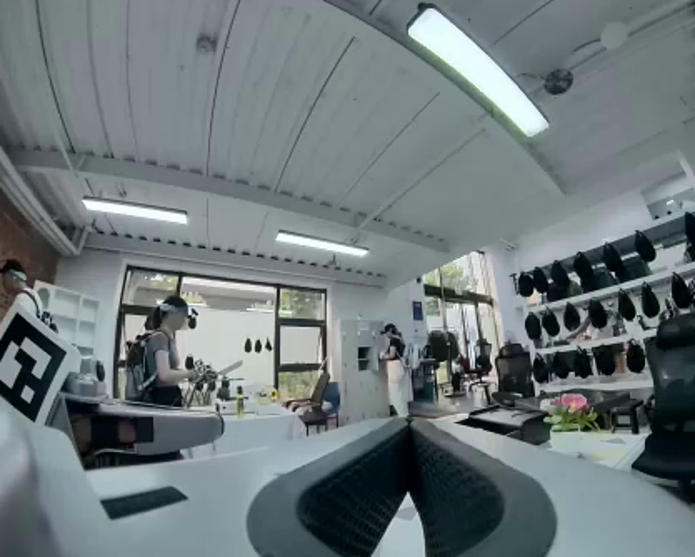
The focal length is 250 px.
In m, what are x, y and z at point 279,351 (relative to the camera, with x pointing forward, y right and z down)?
(4.519, -1.257, 1.278)

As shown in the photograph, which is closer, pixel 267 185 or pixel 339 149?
pixel 339 149

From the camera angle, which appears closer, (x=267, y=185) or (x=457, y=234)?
(x=267, y=185)

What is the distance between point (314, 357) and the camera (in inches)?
184.74

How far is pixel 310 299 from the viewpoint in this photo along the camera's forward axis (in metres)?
5.035

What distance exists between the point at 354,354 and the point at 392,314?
4.756ft

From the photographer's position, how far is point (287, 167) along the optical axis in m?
2.453

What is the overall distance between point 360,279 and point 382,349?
1.492 m

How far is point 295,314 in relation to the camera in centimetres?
484.4

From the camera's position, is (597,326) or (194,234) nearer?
(597,326)

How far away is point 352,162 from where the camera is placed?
7.777 ft

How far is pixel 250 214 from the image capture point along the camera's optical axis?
3216 millimetres

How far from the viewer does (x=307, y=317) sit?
4898 mm

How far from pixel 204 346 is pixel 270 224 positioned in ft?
7.994

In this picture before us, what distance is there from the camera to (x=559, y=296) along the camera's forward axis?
1828 mm

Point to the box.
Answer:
(510,421)

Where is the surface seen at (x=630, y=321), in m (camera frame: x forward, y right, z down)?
(1.153, 2.125, 0.290)

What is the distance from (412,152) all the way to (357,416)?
3890 mm
